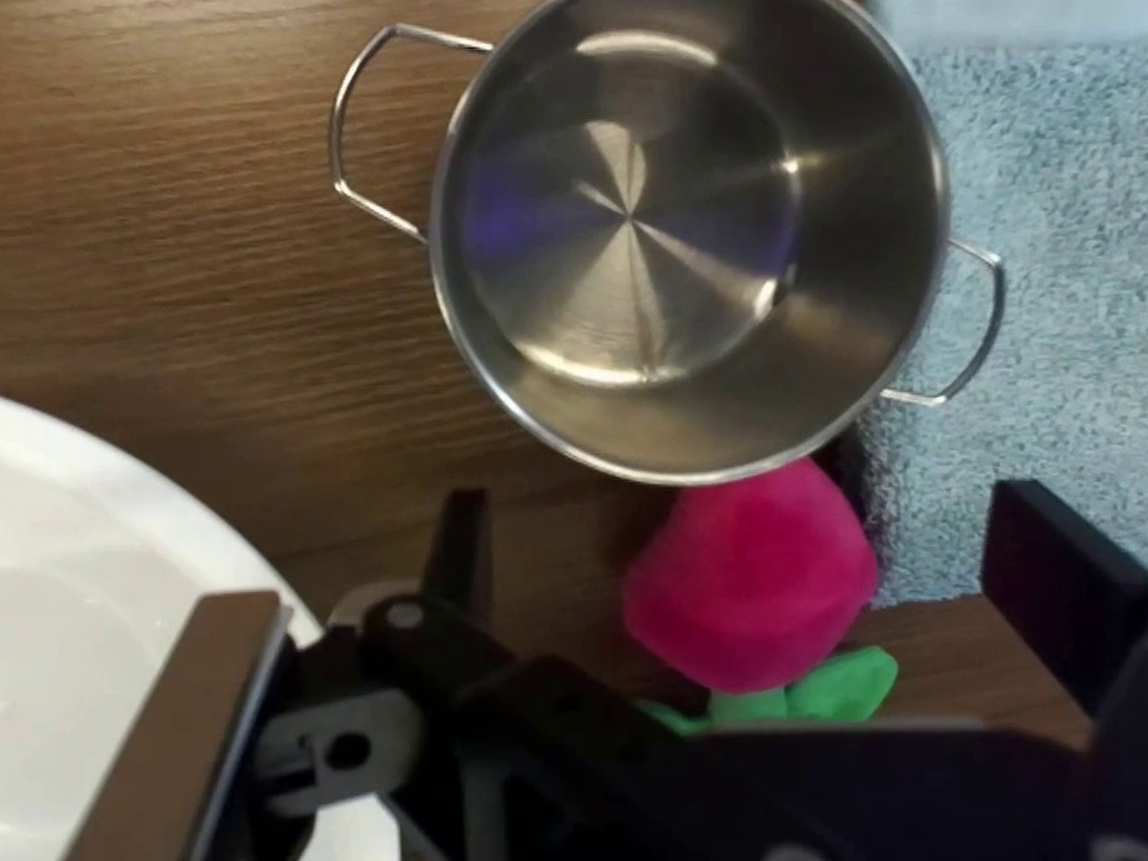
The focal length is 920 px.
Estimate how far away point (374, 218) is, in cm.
22.9
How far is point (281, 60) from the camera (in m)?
0.218
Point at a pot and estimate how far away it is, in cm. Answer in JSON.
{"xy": [658, 214], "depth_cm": 22.8}
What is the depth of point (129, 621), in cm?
24.5
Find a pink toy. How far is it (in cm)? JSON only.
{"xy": [757, 575], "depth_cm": 21.5}
